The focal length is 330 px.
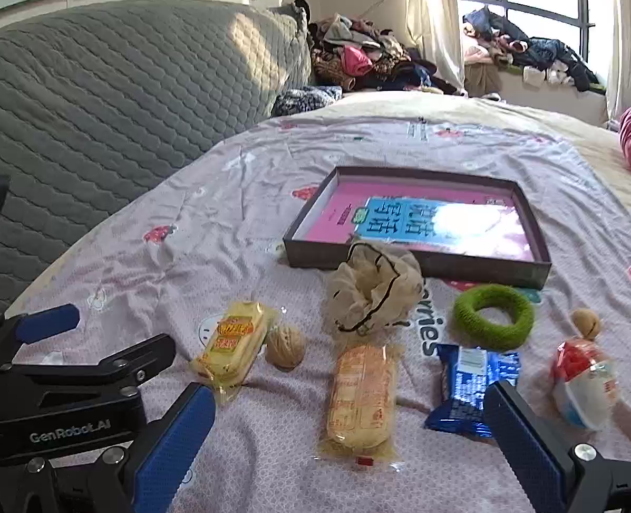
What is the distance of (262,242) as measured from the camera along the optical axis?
16.67 inches

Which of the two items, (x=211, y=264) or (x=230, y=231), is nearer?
(x=211, y=264)

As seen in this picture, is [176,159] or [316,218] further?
[176,159]

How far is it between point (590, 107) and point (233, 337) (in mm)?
3228

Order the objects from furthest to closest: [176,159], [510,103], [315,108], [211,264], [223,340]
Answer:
[510,103], [315,108], [176,159], [211,264], [223,340]

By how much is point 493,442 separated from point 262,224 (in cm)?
39.6

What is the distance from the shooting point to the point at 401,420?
0.639ft

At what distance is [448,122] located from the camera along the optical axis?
0.85 m

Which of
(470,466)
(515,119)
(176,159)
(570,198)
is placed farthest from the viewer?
(515,119)

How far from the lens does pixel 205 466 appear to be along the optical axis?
0.18m

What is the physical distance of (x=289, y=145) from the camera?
0.75 metres

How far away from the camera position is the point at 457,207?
1.439 feet

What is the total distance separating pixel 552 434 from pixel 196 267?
1.275 feet

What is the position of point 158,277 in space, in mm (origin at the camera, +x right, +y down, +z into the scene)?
(-202, 22, 380)

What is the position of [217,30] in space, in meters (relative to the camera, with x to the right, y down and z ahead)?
(-0.376, -0.828, 0.932)

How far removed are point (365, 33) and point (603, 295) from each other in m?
2.09

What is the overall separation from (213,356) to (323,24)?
226.7 centimetres

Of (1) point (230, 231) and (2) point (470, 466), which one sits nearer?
(2) point (470, 466)

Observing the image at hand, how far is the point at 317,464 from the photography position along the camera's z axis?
6.90 inches

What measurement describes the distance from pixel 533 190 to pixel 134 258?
2.135 feet

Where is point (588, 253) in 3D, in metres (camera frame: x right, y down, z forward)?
(0.350, -0.015, 0.310)

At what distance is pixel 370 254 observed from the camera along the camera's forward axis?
307 millimetres

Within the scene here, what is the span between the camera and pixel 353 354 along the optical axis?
22.8 centimetres
